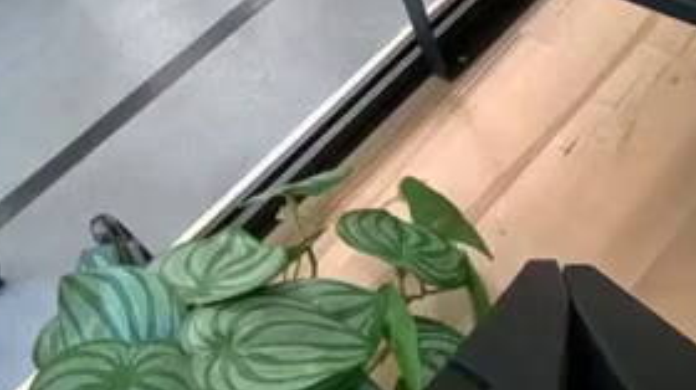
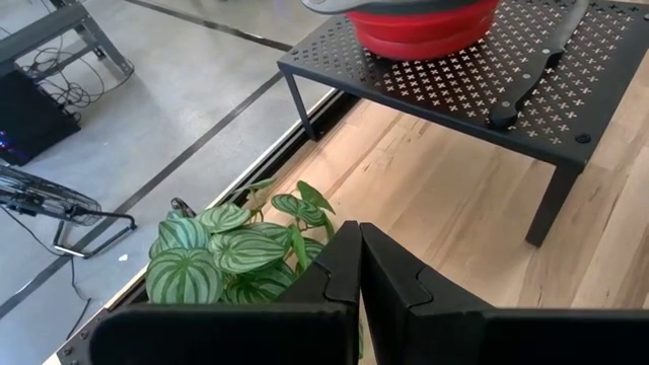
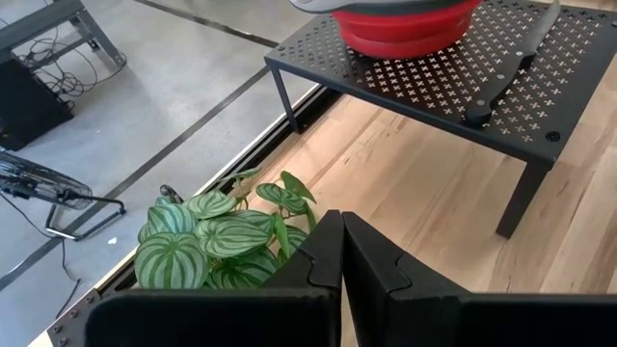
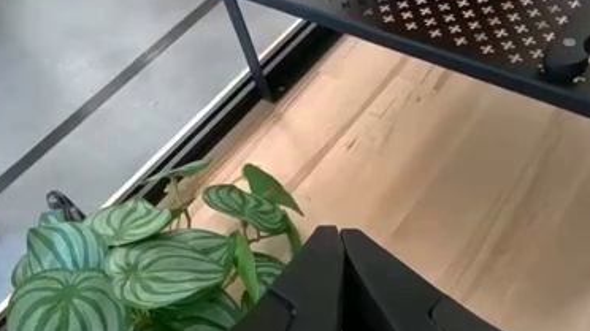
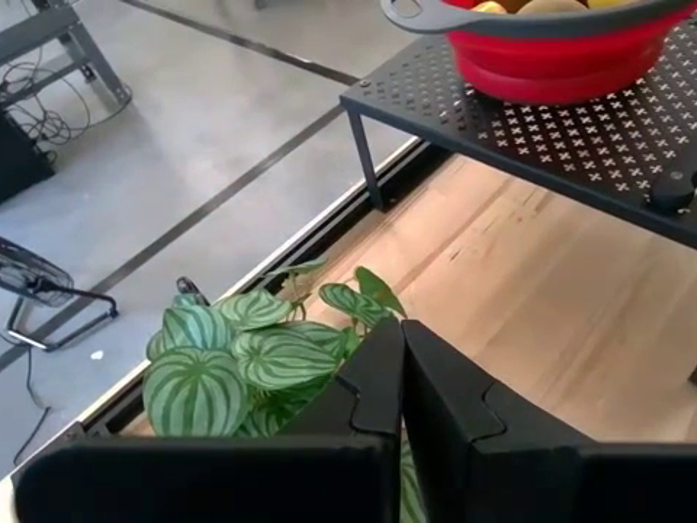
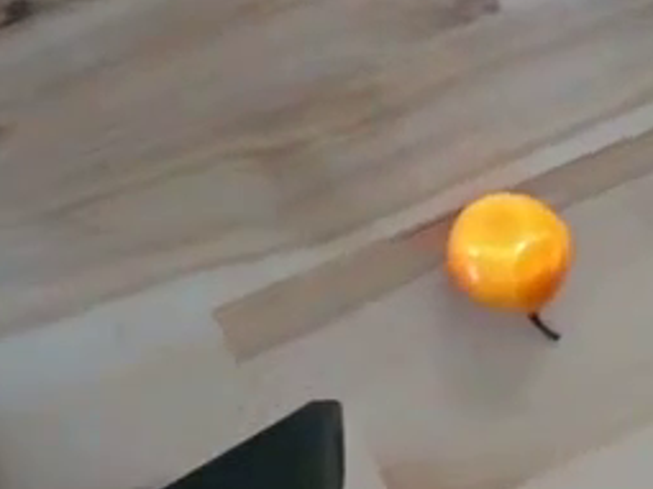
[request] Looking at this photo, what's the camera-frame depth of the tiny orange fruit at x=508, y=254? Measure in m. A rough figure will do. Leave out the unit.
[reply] 0.20
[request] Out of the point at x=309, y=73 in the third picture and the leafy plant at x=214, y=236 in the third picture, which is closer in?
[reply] leafy plant at x=214, y=236 in the third picture
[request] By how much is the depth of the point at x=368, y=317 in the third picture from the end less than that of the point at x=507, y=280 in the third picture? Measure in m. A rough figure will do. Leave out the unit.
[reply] 0.23
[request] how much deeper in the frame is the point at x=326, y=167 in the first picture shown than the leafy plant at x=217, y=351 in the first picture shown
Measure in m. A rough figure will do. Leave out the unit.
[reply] 0.21
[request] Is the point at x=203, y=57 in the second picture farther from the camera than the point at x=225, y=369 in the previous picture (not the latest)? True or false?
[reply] true
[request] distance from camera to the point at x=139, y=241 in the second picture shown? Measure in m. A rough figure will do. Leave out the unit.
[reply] 1.58
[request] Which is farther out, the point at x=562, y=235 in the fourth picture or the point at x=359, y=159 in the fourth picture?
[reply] point at x=359, y=159 in the fourth picture
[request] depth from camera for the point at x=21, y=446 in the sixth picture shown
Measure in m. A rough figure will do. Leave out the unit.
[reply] 0.22
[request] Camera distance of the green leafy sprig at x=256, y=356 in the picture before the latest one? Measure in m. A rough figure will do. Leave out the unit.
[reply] 0.25
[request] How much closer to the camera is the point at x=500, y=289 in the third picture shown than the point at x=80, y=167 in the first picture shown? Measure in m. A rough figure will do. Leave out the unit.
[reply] 1.62
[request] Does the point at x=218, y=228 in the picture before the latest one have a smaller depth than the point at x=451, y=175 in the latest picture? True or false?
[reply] false
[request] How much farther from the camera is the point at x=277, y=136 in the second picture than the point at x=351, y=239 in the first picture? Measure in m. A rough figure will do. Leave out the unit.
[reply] 1.49
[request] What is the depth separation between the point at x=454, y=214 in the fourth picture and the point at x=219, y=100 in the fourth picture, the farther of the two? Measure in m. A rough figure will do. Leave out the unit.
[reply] 0.11
